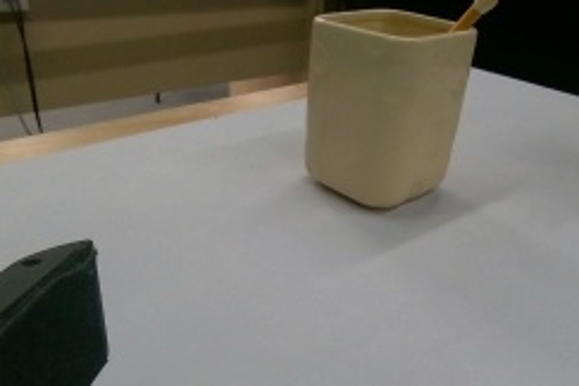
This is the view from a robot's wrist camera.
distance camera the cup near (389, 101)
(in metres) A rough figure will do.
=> 0.30
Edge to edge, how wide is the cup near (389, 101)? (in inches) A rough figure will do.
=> 4
